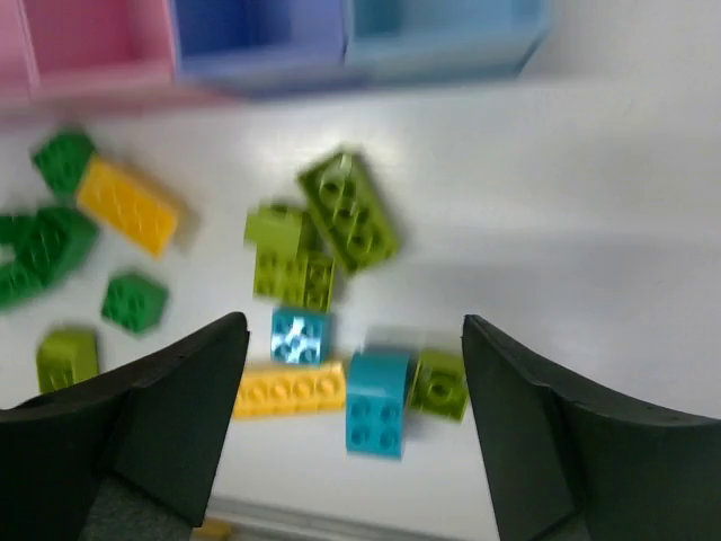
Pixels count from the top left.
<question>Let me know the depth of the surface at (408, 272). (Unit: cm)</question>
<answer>25.8</answer>
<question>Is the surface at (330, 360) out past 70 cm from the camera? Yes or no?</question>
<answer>no</answer>
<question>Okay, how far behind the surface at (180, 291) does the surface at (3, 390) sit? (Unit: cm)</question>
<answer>5.1</answer>
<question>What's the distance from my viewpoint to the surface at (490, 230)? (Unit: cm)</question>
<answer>24.3</answer>
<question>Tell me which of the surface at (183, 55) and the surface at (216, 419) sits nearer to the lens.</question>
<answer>surface at (216, 419)</answer>
